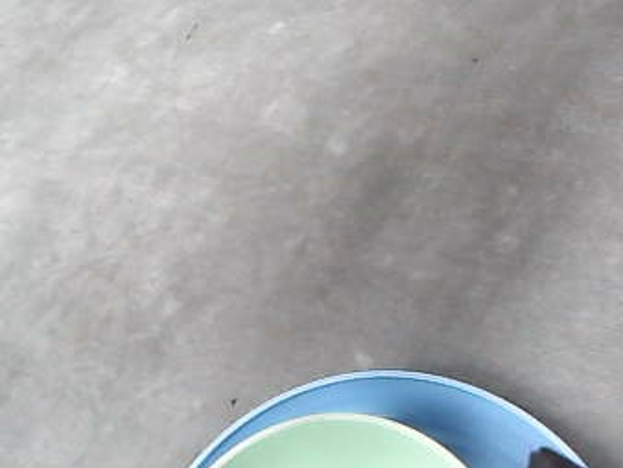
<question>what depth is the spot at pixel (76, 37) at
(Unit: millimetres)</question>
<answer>about 692 mm</answer>
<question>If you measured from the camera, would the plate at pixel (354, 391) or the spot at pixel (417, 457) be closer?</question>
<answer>the spot at pixel (417, 457)</answer>
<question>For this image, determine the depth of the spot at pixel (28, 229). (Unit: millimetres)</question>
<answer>about 561 mm</answer>
